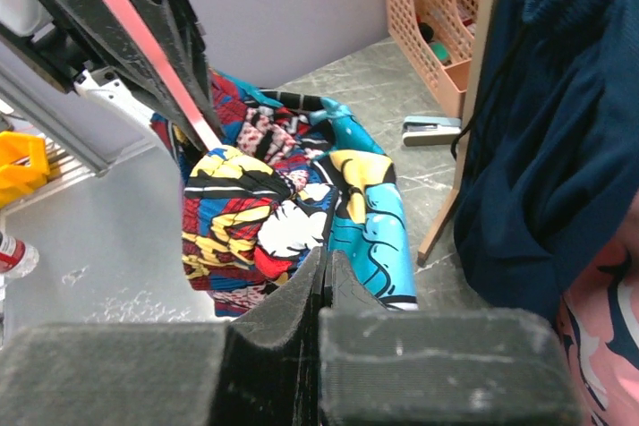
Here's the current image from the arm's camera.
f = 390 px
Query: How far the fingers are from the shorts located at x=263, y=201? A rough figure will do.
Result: 0.04 metres
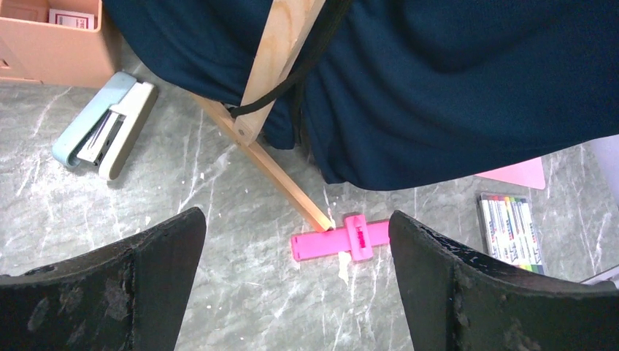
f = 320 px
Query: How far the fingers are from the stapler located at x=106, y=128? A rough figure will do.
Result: 0.24 metres
